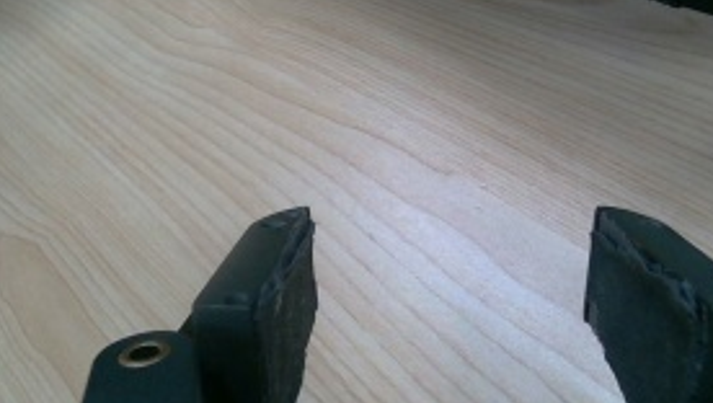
What's the distance to the spot at <179, 290> from the camera position?
a. 87.3 centimetres b. 20.5 centimetres c. 42.3 centimetres
Answer: b.
What's the distance to the spot at <419, 355> from the camera position?
a. 16.3 centimetres b. 35.2 centimetres c. 7.5 centimetres d. 3.5 centimetres
Answer: a.
What's the distance to the spot at <153, 9> from the camera position?
a. 53.4 centimetres b. 30.4 centimetres
Answer: b.
What's the distance to the spot at <507, 290> from the camera position?
a. 23.2 centimetres b. 16.3 centimetres
Answer: b.
What's the distance to the spot at <688, 269> from the camera position?
a. 4.6 centimetres b. 7.1 centimetres
Answer: b.
What's the distance to the spot at <641, 396> from the camera position?
a. 7.8 centimetres b. 4.2 centimetres
Answer: a.
Determine whether the spot at <517, 73> is positioned at a distance of less than 30 centimetres from the camera.
a. No b. Yes
Answer: b.
How far apart, point to point, are the spot at <688, 269> and the spot at <517, 73>?
a. 28.8 centimetres b. 14.4 centimetres
Answer: b.
